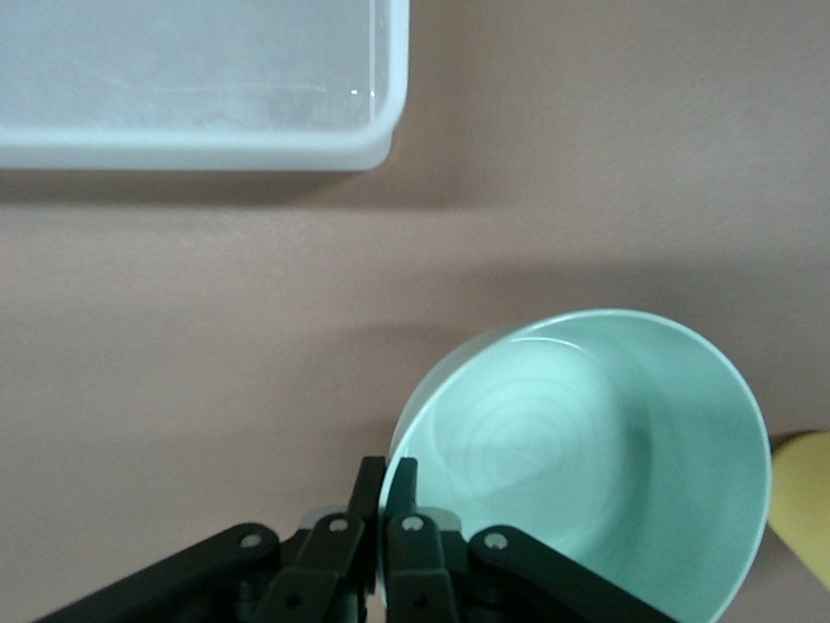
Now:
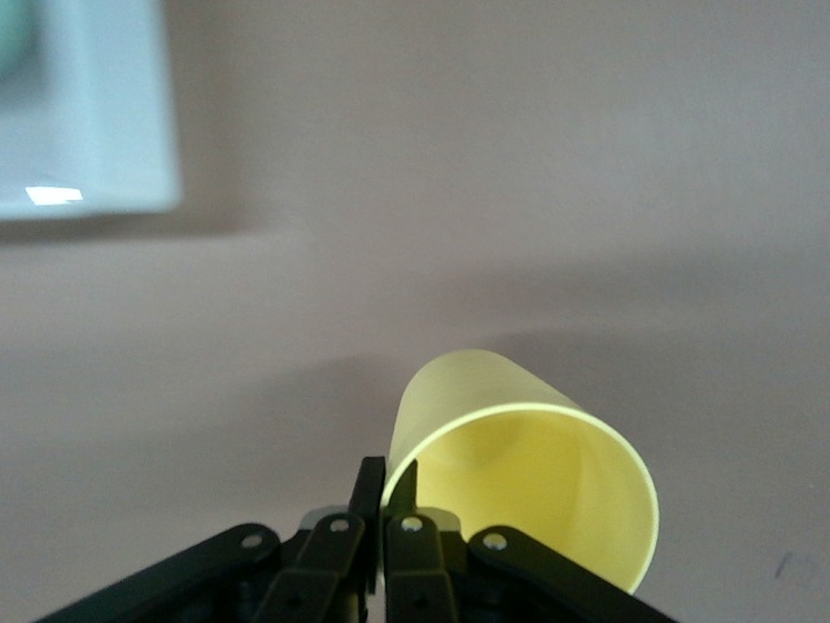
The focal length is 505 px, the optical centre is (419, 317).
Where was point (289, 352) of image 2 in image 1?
hidden
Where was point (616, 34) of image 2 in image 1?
out of view
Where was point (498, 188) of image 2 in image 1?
[800, 183]
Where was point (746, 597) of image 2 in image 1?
out of view
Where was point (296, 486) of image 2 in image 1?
hidden
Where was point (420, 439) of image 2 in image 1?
moved
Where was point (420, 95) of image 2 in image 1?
[720, 59]
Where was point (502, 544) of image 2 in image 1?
on the gripper
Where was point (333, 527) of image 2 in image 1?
on the gripper
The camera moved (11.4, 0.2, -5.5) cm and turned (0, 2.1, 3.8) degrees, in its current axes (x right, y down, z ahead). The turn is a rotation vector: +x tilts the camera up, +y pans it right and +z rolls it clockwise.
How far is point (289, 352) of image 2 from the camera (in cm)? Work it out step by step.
In image 1: hidden, so can't triangulate
Estimated depth ≈ 29.0 cm
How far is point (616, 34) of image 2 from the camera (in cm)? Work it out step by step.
In image 1: out of view, so can't triangulate
Estimated depth ≈ 27.4 cm
